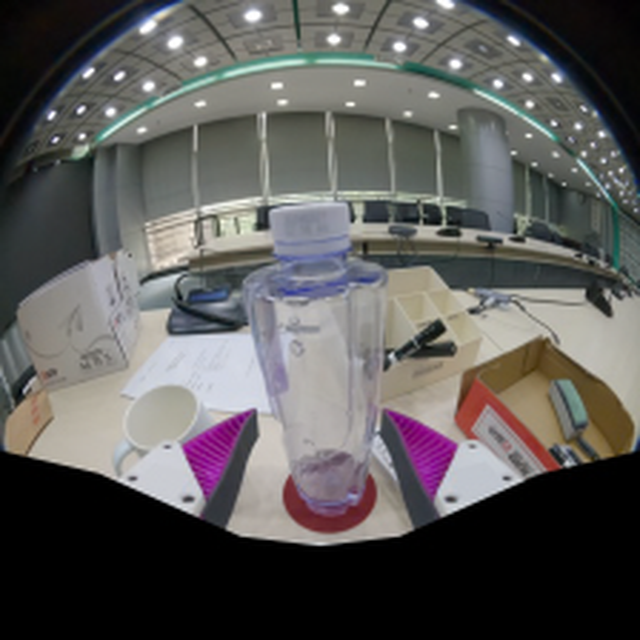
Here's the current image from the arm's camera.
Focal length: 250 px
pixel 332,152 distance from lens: 4.3 m
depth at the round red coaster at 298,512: 0.2 m
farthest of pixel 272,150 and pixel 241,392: Pixel 272,150
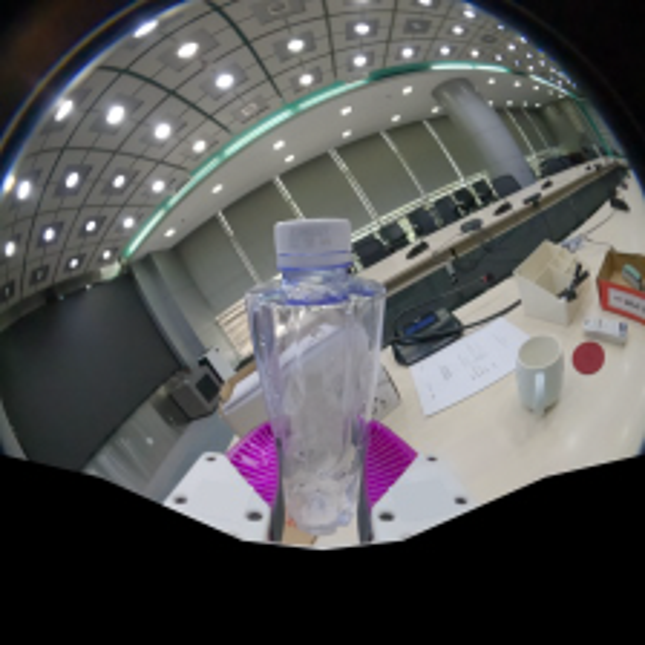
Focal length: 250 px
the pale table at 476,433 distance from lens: 0.3 m
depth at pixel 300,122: 2.7 m
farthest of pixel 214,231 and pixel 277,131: Pixel 214,231
